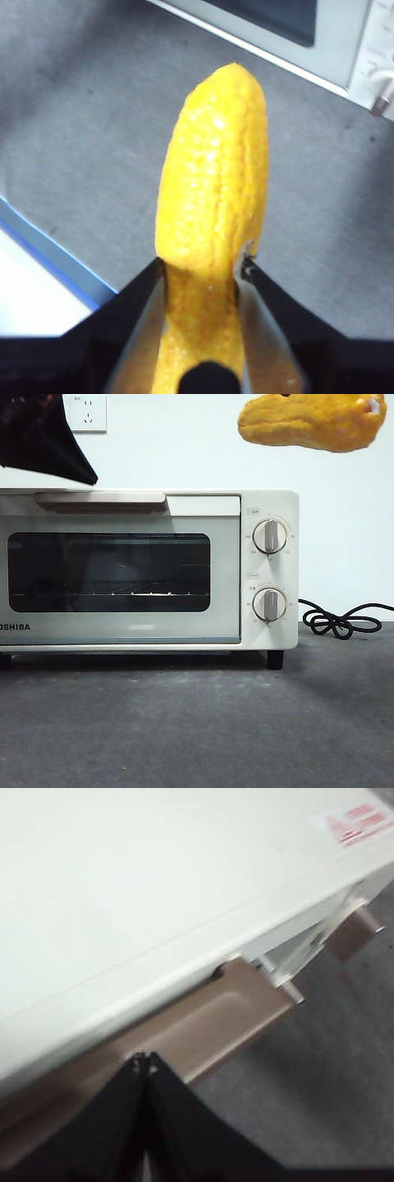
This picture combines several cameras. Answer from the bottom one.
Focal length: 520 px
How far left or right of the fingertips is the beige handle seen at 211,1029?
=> About 2.0 cm right.
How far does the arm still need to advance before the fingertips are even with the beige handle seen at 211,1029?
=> The beige handle seen at 211,1029: 4.3 cm.
